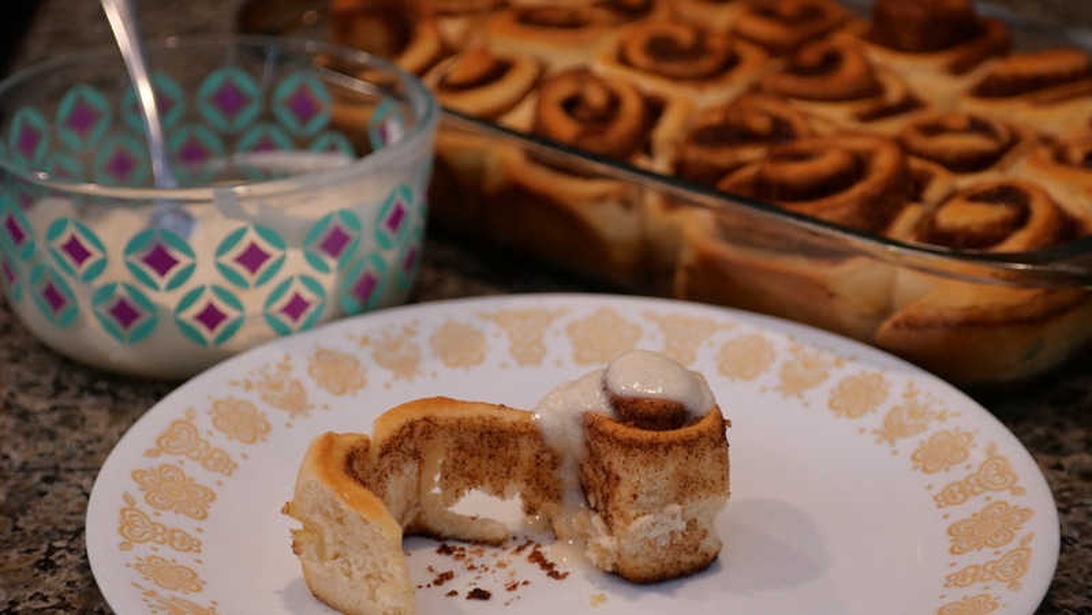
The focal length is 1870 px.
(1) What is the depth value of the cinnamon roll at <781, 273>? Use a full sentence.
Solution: The photo places the cinnamon roll at <781, 273> at a depth of 23.8 inches.
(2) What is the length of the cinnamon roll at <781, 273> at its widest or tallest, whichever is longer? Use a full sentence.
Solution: The physical length of the cinnamon roll at <781, 273> comes to roughly 2.8 inches.
